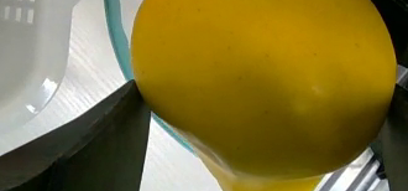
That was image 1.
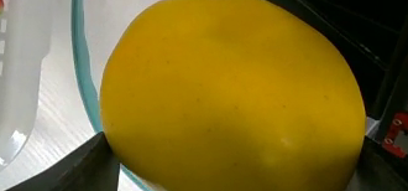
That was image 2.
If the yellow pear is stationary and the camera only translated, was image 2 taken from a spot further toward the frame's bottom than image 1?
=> no
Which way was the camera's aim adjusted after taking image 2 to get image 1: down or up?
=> down
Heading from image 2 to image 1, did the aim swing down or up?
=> down
